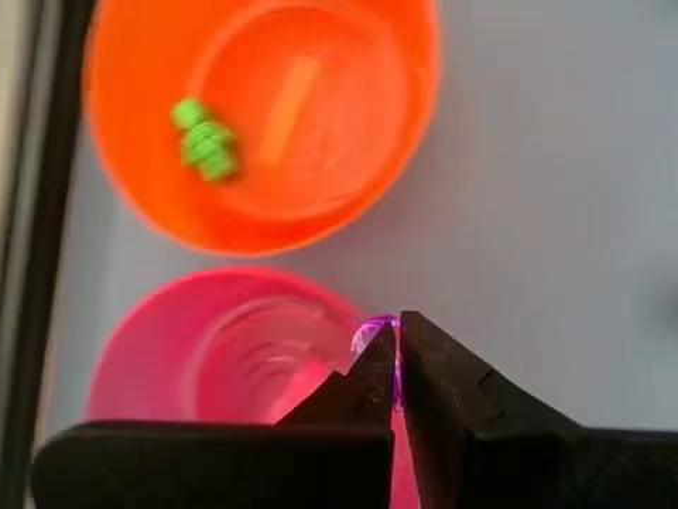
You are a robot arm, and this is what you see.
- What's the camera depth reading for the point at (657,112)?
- 155 mm
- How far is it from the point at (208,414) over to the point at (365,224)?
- 103 mm
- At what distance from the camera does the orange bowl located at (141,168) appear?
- 164 mm
